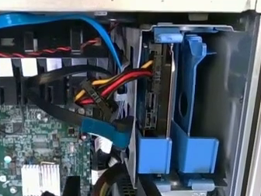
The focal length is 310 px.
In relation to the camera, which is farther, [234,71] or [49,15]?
[234,71]

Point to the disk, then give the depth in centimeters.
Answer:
(154, 97), 21.2 centimeters

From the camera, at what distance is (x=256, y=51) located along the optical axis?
0.195m

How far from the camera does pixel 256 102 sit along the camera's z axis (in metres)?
0.205

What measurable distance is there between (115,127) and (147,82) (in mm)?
61

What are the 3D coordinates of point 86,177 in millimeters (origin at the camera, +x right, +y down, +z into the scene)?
(-53, 97, 366)

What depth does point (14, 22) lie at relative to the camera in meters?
0.173

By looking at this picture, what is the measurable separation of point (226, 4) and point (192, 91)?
0.072m

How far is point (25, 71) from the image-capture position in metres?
0.247

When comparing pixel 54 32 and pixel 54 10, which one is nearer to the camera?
pixel 54 10

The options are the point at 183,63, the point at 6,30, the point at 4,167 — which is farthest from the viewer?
the point at 4,167

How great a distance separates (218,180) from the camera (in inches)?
9.30

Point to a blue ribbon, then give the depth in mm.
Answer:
[18, 20], 173 mm

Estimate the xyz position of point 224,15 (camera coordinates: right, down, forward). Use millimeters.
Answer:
(59, -52, 203)

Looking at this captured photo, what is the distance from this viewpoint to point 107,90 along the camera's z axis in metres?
0.166

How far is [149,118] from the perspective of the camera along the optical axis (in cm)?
21.6

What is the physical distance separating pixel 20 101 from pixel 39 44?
0.057 meters

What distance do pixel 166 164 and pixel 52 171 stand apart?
0.177 m

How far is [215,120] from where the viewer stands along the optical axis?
25.3 cm
